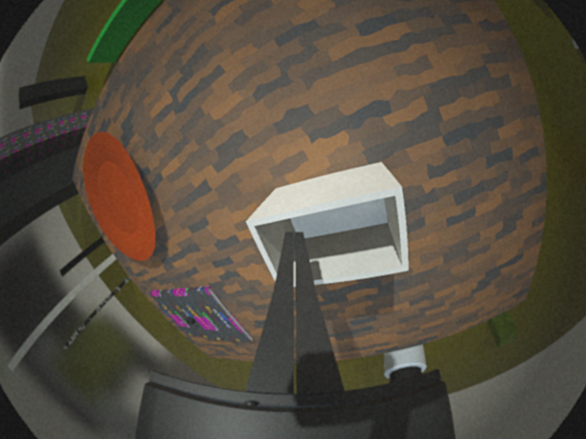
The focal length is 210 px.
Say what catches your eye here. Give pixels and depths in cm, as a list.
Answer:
- bin [337, 230]: 20.9 cm
- book [203, 313]: 34.7 cm
- plate [118, 196]: 27.0 cm

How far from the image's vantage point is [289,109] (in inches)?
6.61

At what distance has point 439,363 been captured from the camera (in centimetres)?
152.6

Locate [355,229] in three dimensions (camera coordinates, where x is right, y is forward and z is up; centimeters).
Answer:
(6.3, 20.1, -1.0)

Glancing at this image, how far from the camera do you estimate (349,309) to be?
26.3 cm

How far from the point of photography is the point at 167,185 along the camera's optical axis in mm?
237

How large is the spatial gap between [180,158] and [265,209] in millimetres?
142

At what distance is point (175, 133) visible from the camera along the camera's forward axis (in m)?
0.201

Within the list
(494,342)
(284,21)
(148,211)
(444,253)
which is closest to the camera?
(284,21)

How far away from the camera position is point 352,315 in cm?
26.8

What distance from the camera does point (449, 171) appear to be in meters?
0.155

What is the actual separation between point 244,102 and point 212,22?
0.106m

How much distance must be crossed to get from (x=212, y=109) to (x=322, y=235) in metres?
0.173

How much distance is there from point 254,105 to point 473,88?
209 mm

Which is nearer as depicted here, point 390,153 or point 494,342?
point 390,153

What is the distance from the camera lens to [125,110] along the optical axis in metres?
0.199

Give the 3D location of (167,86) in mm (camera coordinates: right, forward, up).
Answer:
(-145, 175, 154)

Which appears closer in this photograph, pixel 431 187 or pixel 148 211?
pixel 431 187
